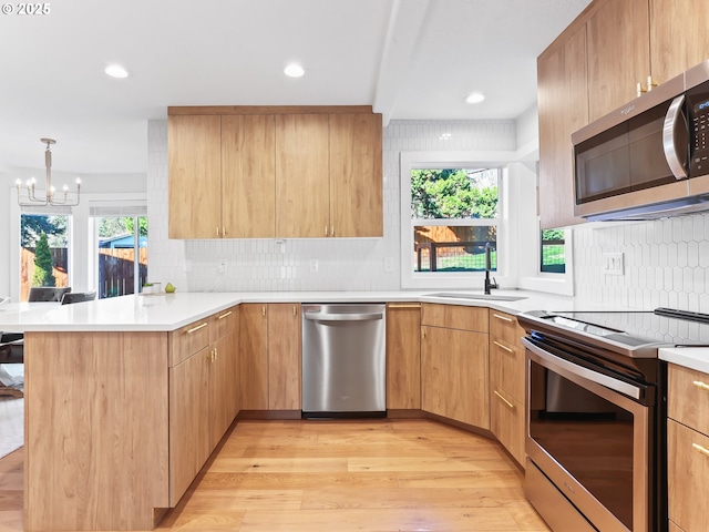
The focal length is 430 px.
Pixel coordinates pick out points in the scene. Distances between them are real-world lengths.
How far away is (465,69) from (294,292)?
2141 mm

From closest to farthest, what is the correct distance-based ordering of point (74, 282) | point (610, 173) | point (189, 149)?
point (610, 173) < point (189, 149) < point (74, 282)

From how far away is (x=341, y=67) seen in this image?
2.75 metres

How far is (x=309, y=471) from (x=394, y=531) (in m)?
0.68

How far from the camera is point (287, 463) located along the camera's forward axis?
8.05 ft

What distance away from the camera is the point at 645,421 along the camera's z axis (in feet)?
4.07

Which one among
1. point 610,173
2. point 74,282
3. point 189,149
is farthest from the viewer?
point 74,282

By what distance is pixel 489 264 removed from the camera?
3242 mm

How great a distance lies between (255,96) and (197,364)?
6.75ft

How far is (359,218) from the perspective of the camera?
11.2 ft

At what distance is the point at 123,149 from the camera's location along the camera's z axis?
15.4 ft

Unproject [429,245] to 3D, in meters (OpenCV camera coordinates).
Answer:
(0.67, -0.18, 3.86)

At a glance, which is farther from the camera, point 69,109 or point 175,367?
point 69,109

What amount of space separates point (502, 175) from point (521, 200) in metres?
0.29

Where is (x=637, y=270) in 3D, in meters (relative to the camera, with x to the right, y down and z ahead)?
(1.46, 0.03, 2.21)

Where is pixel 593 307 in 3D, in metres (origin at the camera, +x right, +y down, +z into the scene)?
(1.25, 0.22, 2.25)

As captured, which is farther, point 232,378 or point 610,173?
point 232,378

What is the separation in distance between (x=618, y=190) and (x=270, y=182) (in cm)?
246

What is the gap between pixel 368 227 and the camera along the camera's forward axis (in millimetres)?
3420

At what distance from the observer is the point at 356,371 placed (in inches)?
121

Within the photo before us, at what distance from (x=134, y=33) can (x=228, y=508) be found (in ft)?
8.19

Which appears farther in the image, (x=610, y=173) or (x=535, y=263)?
(x=535, y=263)

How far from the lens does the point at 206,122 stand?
11.2 feet
